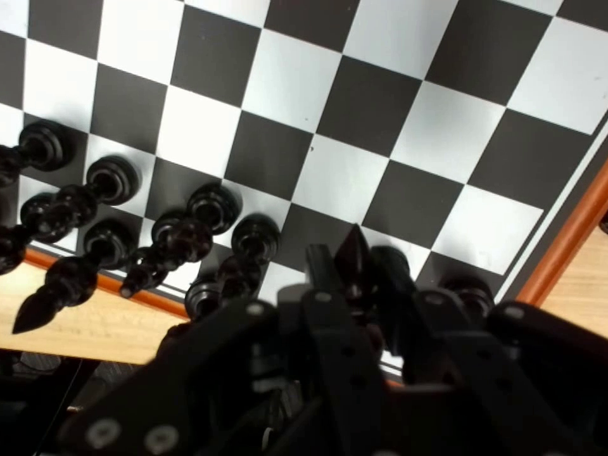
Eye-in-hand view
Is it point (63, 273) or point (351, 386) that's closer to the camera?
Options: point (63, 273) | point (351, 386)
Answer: point (351, 386)
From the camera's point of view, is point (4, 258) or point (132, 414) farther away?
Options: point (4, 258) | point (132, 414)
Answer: point (4, 258)
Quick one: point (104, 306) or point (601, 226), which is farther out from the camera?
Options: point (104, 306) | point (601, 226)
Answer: point (104, 306)
